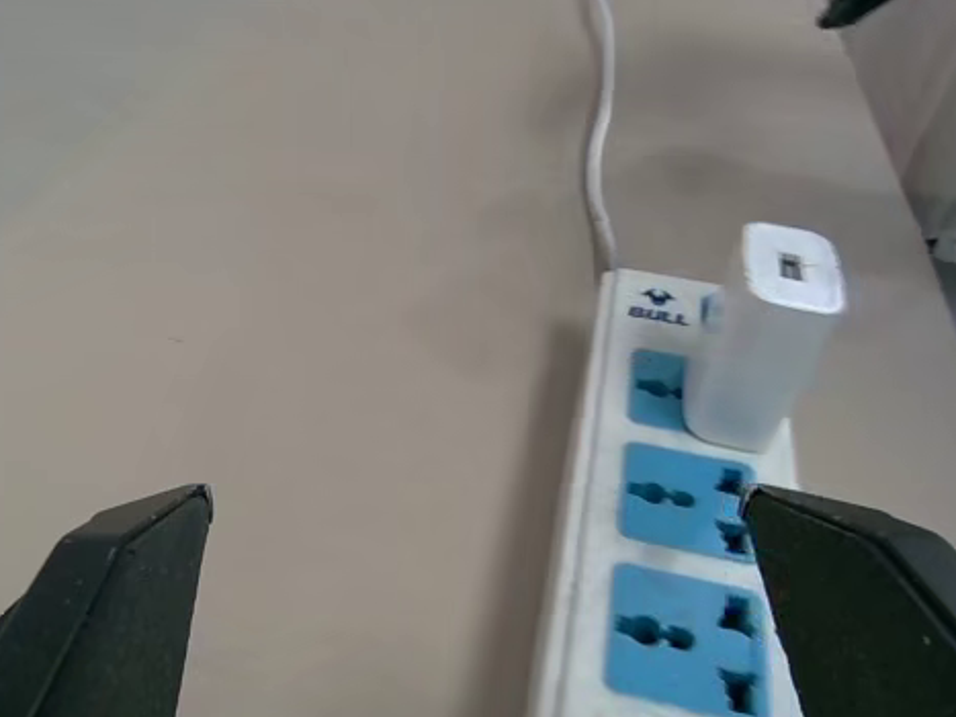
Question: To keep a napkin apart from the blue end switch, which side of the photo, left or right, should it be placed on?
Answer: Left.

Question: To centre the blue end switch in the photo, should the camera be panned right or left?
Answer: Right.

